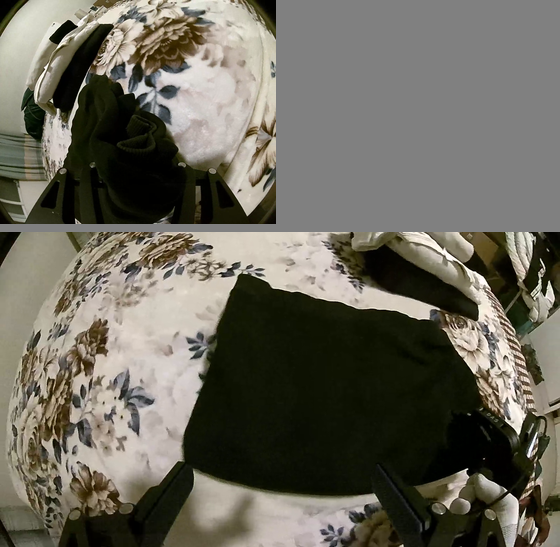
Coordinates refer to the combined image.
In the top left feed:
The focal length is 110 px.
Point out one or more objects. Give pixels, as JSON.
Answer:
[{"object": "dark green cloth", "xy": [32, 117]}, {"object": "ribbed cuff", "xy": [138, 134]}]

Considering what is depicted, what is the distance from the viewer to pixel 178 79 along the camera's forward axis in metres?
0.135

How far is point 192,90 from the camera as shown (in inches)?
4.85

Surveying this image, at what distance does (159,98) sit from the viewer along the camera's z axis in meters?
0.150

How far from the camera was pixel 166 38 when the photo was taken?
155mm

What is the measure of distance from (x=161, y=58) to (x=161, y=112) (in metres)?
0.093

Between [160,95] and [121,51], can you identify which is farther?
[121,51]

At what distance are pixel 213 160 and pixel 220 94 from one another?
8.3cm

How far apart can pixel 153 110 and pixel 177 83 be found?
0.053 meters

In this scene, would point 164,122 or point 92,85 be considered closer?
point 164,122

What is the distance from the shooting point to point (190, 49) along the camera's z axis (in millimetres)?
127

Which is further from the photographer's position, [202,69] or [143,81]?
[143,81]

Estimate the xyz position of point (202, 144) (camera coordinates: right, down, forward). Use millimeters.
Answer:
(80, 33, 109)

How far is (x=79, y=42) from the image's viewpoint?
0.786 feet

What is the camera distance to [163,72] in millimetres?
150

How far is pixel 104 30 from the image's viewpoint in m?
0.258

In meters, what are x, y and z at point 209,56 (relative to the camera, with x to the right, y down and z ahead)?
(0.104, -0.090, 0.110)

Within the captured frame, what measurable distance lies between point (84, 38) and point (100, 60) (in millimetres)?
118
